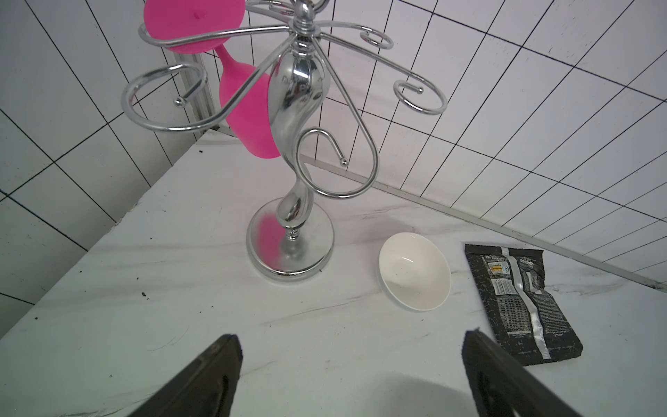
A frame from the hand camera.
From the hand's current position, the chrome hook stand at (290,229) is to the left.
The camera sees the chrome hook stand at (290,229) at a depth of 0.35 meters.
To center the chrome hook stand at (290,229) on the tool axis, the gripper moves 0.08 meters left and 0.10 meters down.
